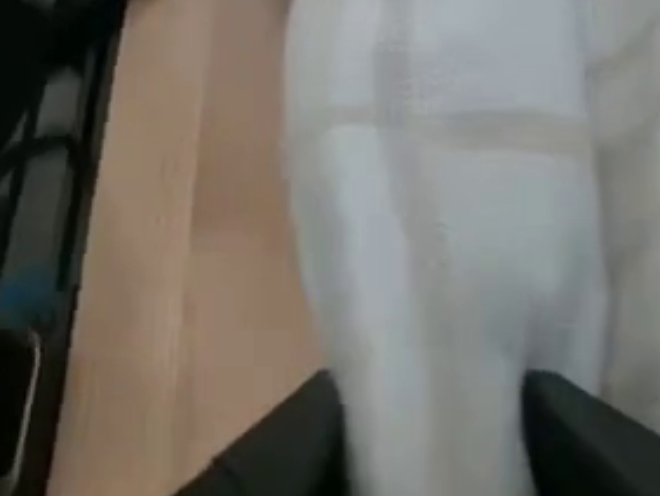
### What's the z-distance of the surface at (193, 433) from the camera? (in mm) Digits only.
142

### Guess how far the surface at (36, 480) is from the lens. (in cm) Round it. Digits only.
17

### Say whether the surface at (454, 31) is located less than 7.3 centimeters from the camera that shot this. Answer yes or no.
No.

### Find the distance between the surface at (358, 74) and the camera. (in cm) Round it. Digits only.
12

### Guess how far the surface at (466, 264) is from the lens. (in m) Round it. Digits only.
0.10

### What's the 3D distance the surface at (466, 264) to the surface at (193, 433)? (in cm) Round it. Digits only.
7

